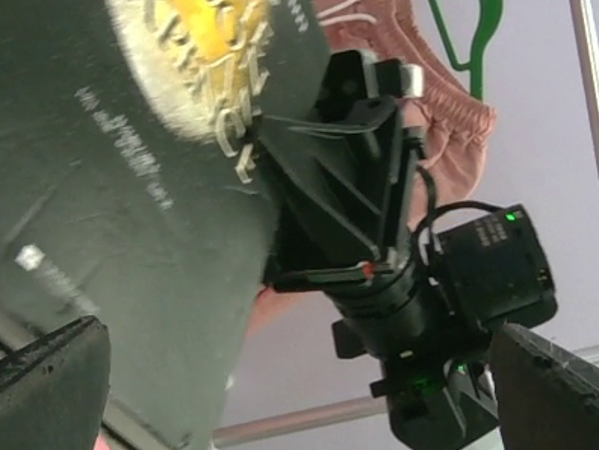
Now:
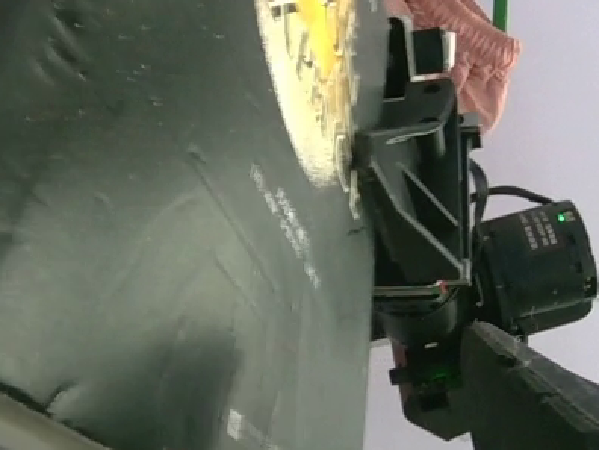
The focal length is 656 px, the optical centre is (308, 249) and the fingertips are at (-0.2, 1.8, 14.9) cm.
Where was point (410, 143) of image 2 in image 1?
[339, 144]
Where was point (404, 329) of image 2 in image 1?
[375, 336]
